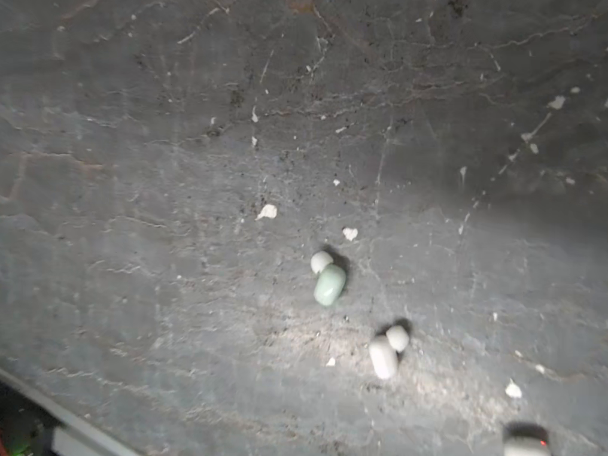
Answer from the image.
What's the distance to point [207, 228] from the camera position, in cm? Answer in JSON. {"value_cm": 26}
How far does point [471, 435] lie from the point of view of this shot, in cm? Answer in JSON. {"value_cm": 20}
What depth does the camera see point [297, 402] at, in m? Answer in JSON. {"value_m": 0.24}
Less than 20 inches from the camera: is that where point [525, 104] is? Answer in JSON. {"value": true}
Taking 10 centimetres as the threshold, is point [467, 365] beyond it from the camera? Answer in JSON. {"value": true}
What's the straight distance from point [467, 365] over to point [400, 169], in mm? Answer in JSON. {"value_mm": 102}
